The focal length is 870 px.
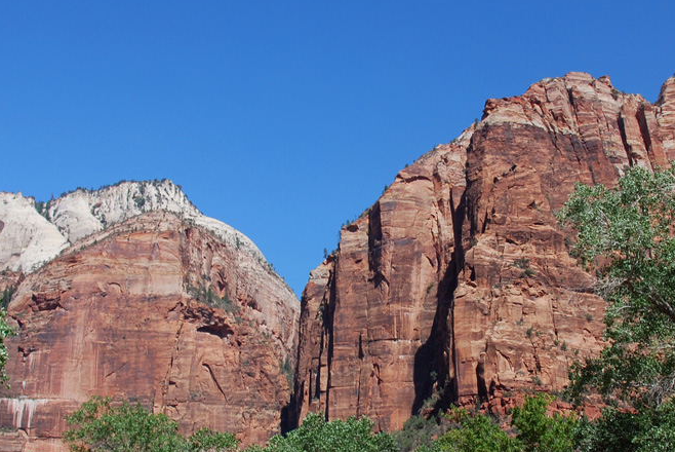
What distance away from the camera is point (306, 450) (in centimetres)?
3705

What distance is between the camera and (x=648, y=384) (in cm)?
2555

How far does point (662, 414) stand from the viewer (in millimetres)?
24790

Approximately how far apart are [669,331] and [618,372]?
6.64ft

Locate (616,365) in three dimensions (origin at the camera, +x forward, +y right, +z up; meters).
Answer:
(26.43, 8.64, -4.30)

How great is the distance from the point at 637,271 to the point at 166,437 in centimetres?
1843

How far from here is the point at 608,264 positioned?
94.8ft

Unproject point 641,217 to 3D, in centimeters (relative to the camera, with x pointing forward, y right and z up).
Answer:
(2670, 942, 26)

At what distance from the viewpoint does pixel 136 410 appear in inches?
1318

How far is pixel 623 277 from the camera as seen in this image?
27158 mm

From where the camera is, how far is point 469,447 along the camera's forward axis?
38.5 m

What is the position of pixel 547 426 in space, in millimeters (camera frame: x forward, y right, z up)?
(42111, 10392, -9920)

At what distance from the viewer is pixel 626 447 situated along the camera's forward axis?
27090 mm

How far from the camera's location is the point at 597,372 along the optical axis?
27.0 metres

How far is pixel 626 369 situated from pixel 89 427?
19.1 metres
